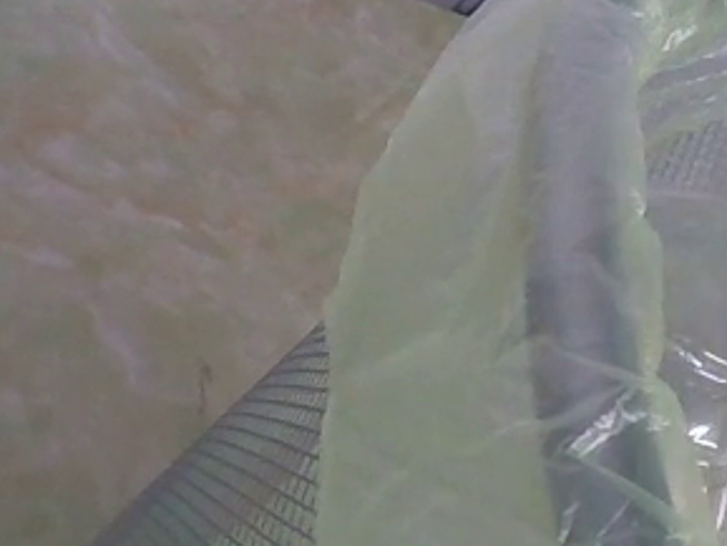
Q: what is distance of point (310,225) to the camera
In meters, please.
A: 0.534m
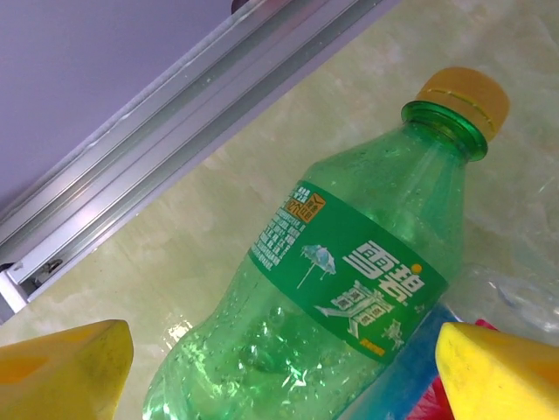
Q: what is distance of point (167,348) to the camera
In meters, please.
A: 0.156m
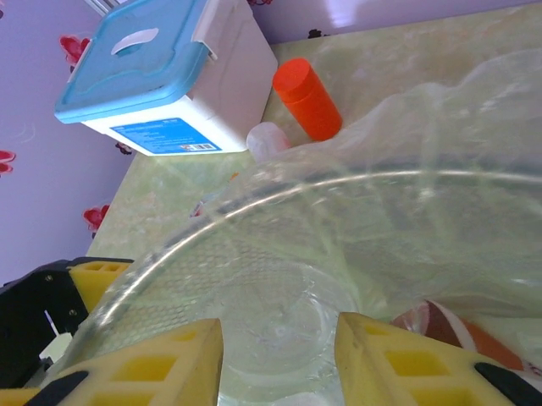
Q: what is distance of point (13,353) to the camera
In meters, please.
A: 0.167m
